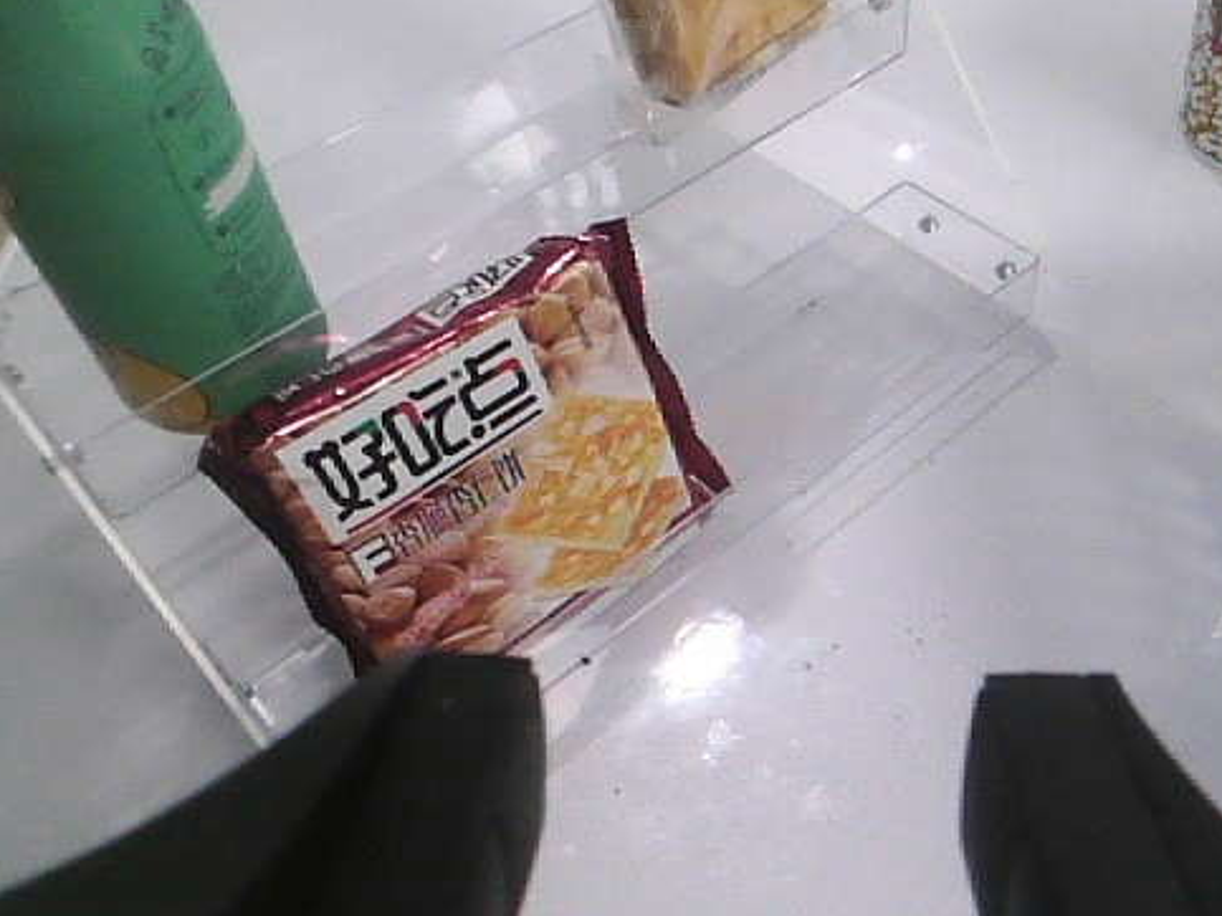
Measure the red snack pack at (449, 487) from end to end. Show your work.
Actual span ≈ 13.7 cm
Edges: (296, 578), (664, 361)
Span in the image = √((664 - 296)² + (578 - 361)²) = 427 px
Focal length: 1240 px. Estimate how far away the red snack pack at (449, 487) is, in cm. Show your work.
Distance = focal length × actual span / span in the image = 1240 × 13.7 / 427 = 39.8 cm
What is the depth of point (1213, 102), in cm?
58.3
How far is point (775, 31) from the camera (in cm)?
46.2
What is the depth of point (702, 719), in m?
0.423
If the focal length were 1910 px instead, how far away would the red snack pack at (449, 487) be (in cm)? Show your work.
Distance = focal length × actual span / span in the image = 1910 × 13.7 / 427 = 61.3 cm
